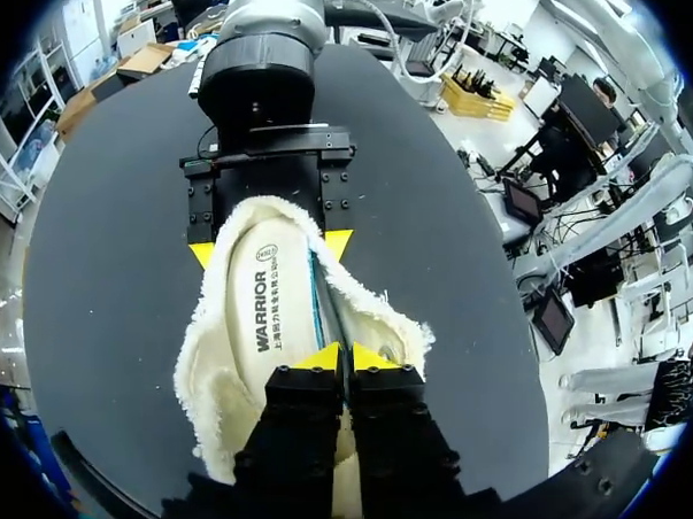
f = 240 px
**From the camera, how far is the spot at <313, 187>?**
About 0.216 m.

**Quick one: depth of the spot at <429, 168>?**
About 0.255 m.

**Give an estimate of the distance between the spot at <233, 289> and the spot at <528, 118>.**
About 3.825 m.

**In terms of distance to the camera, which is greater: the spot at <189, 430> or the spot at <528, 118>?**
The spot at <528, 118>.

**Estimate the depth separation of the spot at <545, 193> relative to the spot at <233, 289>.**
About 1.400 m.

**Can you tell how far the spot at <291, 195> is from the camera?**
About 0.210 m.

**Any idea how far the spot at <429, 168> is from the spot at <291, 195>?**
About 0.159 m.

